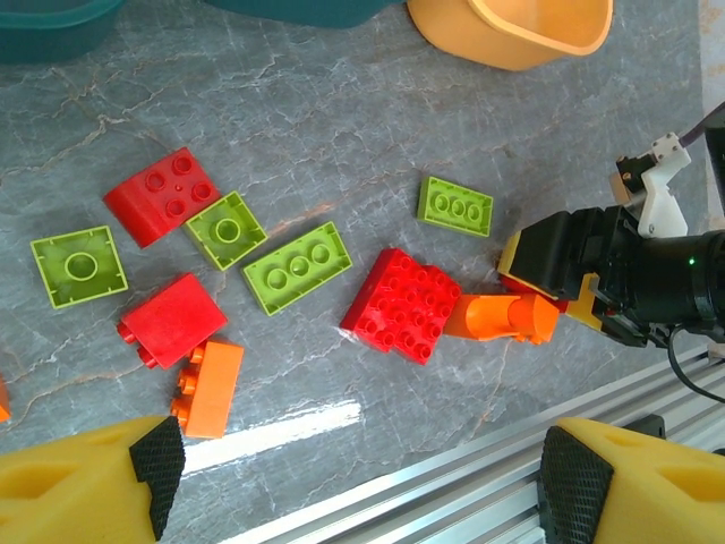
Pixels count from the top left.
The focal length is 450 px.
max dimension of the orange brick seen at column 207, row 382 - 4.7 centimetres
the orange long lego seen at column 482, row 317 camera depth - 32.6 centimetres
